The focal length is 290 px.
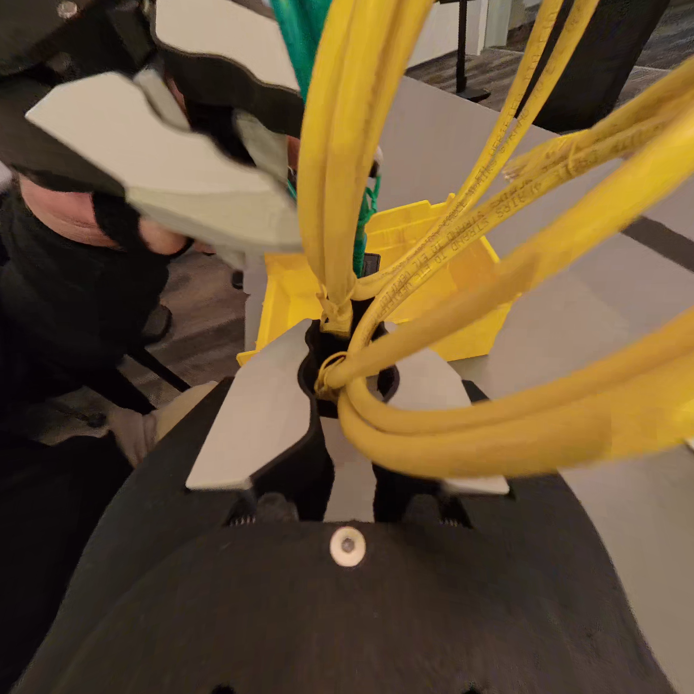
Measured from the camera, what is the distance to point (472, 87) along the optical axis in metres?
3.102

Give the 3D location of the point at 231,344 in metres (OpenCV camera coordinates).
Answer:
(-0.606, -0.014, 1.522)

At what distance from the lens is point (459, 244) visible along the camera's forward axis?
0.098 m

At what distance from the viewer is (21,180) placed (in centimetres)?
13.2

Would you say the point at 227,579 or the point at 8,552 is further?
the point at 8,552

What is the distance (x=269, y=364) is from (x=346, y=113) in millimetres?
70

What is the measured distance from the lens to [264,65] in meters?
0.090

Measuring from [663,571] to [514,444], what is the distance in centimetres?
29.0

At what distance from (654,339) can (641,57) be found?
4289 mm

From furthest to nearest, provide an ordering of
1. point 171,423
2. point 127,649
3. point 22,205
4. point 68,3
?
point 171,423 → point 22,205 → point 68,3 → point 127,649

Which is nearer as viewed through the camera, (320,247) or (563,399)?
(563,399)

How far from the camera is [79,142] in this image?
82 mm

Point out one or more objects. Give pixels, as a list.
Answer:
- yellow cord [488,424]

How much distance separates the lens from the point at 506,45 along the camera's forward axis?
3.697 m

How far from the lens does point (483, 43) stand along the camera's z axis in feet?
12.213

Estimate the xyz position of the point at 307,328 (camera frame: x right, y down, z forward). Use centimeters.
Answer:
(-1.6, -0.7, 11.6)

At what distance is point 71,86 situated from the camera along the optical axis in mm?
86

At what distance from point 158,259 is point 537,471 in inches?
10.09
